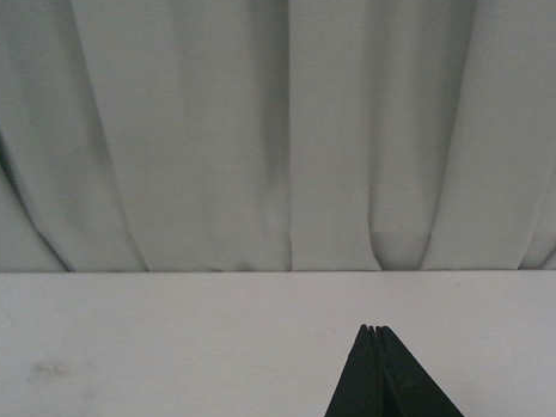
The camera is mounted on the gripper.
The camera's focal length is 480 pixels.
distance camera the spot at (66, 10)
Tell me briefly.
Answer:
About 13.2 in from the camera.
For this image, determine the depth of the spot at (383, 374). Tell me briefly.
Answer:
3.1 in or so.
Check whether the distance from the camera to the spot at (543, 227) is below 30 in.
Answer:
Yes.
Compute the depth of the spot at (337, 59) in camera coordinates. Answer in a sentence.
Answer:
That's 12.4 in.
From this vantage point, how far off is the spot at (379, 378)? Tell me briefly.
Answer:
Maybe 3.0 in.
